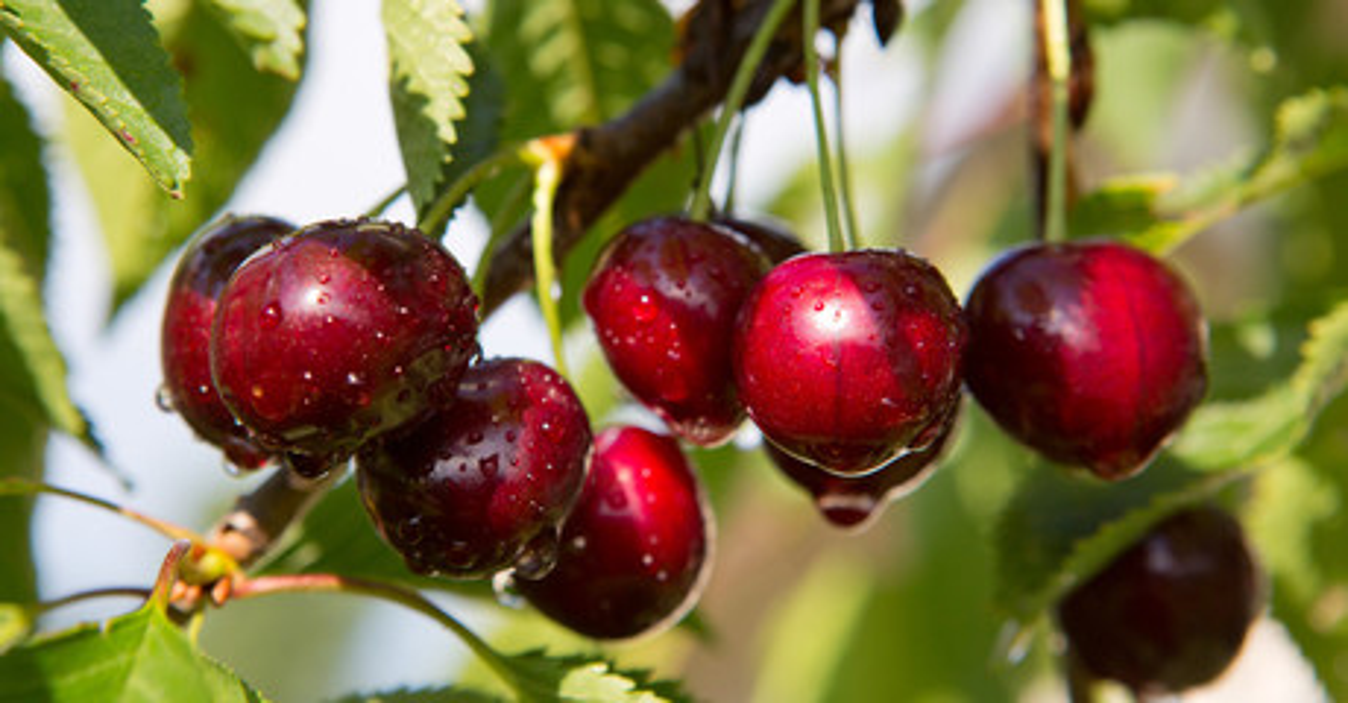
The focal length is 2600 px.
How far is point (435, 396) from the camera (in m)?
0.242
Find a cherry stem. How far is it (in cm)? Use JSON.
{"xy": [543, 235], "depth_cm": 26.8}
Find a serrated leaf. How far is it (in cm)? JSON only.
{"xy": [1082, 528], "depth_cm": 30.2}
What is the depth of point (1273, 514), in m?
0.361
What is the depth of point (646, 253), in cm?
26.4
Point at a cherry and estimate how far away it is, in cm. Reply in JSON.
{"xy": [341, 338], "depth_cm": 23.5}
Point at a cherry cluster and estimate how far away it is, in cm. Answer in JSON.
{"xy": [426, 417], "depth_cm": 24.3}
